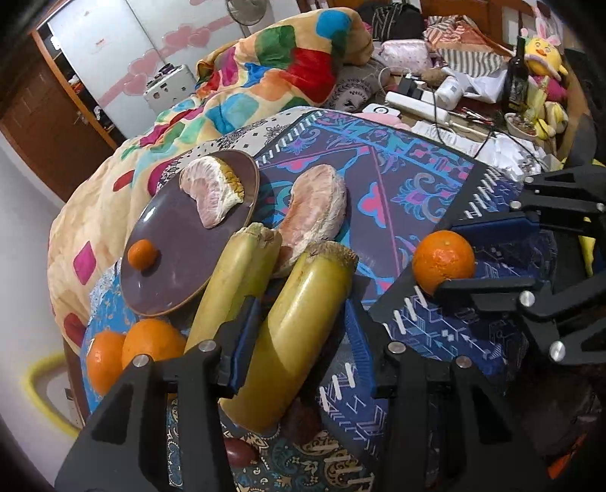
In this image, the power strip located at (417, 104) is behind the brown plate located at (181, 265) by roughly 262 mm.
Point (433, 217) lies at roughly 143 mm from the camera.
The real-world distance between the small orange located at (142, 254) and the colourful blanket located at (288, 64) is approximately 594 mm.
In the real scene, point (433, 217) and the power strip located at (417, 104) are separated by 495 mm, point to point.
Of the colourful blanket located at (288, 64) and the peeled pomelo segment located at (211, 189), the one nearer the lens is the peeled pomelo segment.
In the real scene, the peeled pomelo segment located at (211, 189) and the brown plate located at (181, 265) are separated by 76 mm, point to point.
